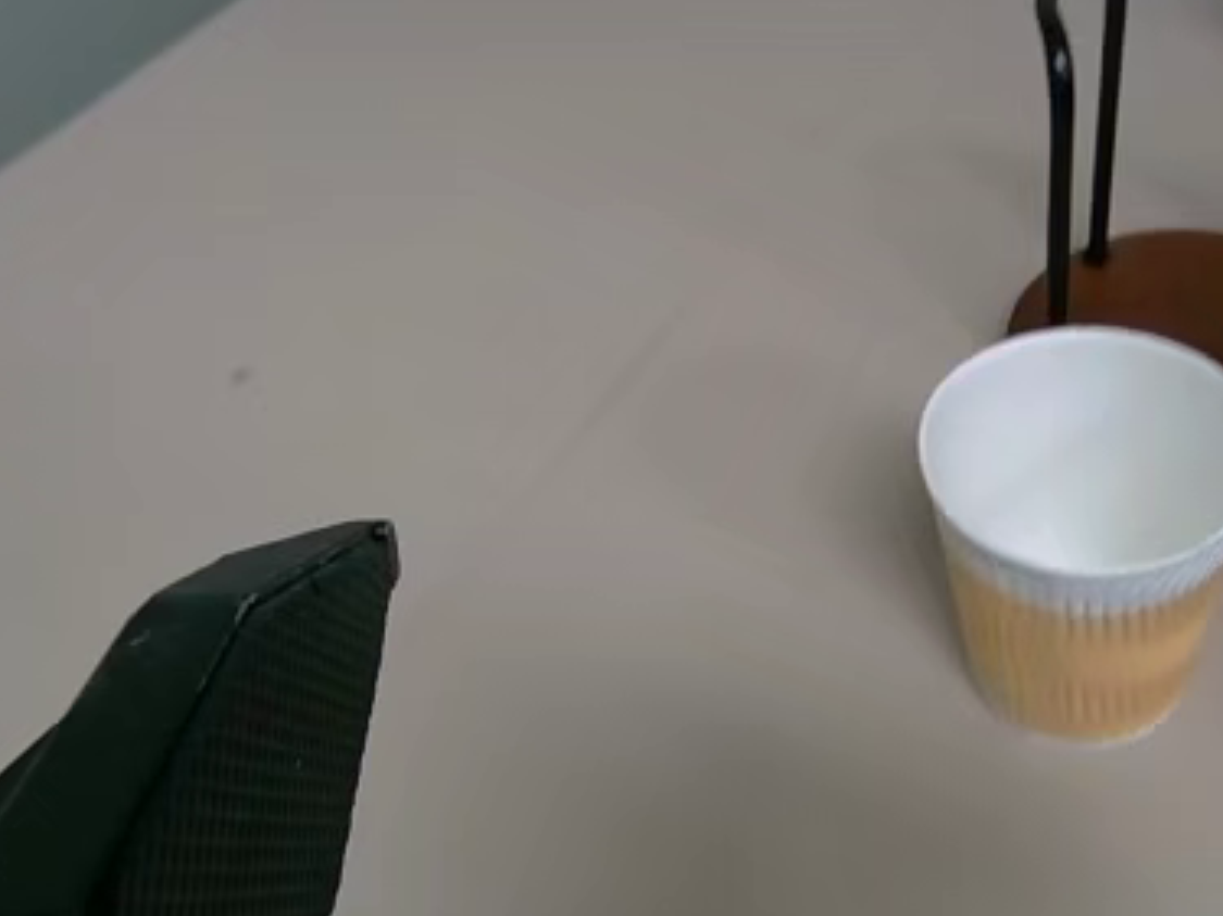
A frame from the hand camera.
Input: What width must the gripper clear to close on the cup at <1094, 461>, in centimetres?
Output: approximately 6.8 cm
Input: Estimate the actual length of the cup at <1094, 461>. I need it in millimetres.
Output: approximately 96 mm
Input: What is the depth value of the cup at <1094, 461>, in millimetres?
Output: approximately 307 mm
